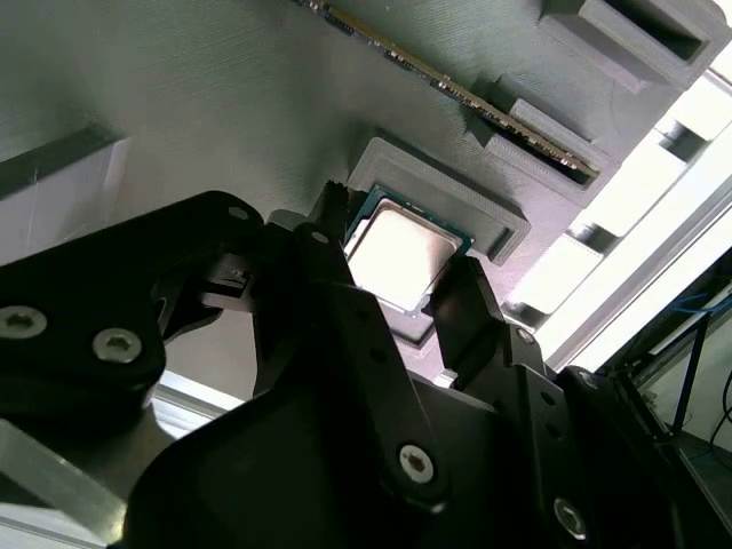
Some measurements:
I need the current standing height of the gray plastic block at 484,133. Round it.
3cm.
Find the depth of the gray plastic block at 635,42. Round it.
10cm.
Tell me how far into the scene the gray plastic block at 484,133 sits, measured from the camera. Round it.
12cm.
